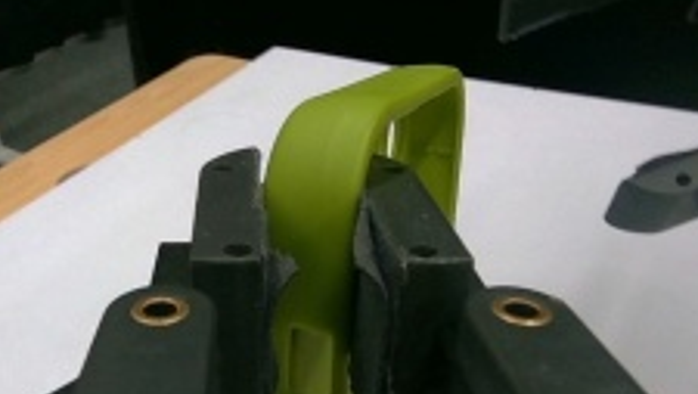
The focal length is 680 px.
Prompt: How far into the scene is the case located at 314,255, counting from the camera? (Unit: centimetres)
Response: around 9.9 centimetres

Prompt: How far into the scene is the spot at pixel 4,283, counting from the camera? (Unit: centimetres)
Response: around 37.9 centimetres

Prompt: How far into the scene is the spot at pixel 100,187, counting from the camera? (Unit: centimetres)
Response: around 46.8 centimetres

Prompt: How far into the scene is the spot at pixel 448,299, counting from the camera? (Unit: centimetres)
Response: around 8.4 centimetres

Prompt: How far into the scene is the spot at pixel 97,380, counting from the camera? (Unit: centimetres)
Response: around 6.3 centimetres

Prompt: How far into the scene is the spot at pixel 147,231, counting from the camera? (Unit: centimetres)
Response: around 42.4 centimetres

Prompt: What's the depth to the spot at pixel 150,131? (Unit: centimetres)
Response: around 53.8 centimetres

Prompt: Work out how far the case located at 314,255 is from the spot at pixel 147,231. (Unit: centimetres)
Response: around 34.9 centimetres

